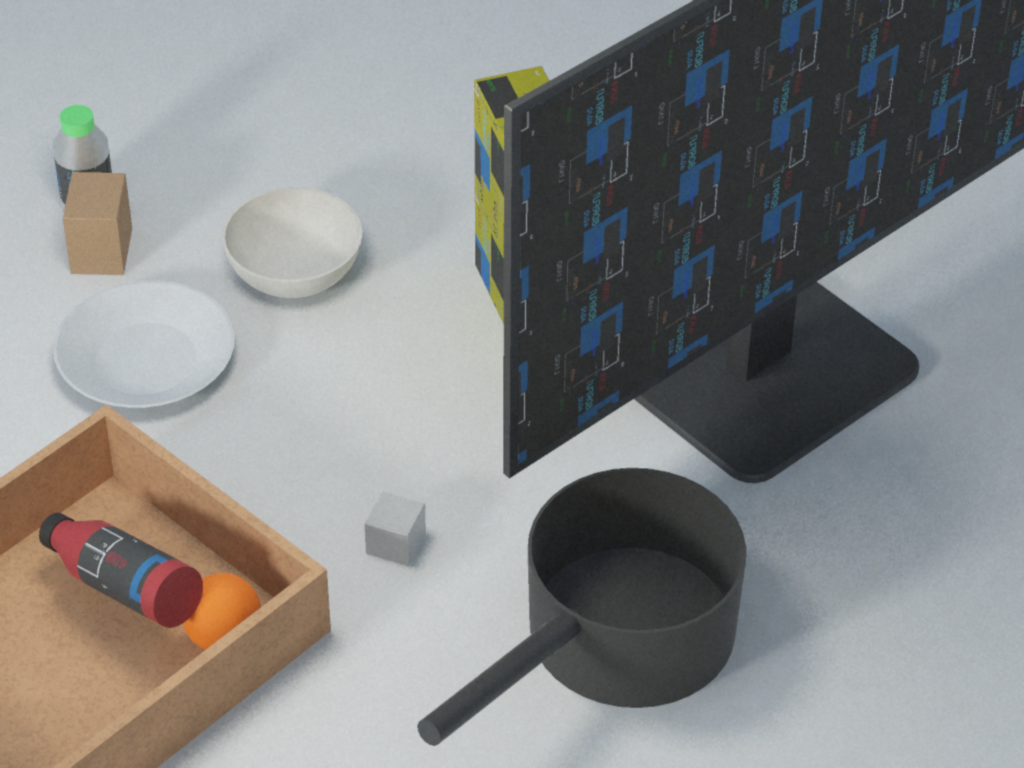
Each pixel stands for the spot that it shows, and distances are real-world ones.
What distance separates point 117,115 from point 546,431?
67.7cm

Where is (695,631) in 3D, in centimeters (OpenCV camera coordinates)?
(13.9, 18.8, 212.1)

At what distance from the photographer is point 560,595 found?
224.7cm

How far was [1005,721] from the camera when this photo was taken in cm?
216.6

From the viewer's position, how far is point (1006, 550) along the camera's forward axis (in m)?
2.289

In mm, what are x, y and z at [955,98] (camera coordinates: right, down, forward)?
(375, -242, 2361)

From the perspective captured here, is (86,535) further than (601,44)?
No

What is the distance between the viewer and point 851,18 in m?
2.177

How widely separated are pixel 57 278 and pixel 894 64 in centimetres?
77.8

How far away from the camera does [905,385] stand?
2414 mm

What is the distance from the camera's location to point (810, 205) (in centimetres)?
229.5

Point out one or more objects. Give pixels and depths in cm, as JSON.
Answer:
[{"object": "box", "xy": [97, 223], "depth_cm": 246.7}, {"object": "bowl", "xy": [292, 241], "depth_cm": 253.6}]

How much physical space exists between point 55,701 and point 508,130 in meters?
0.592

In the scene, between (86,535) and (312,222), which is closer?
(86,535)

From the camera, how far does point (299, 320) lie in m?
2.473

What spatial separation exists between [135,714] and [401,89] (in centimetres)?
83.7

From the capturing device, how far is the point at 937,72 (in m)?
2.315

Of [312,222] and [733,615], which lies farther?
[312,222]
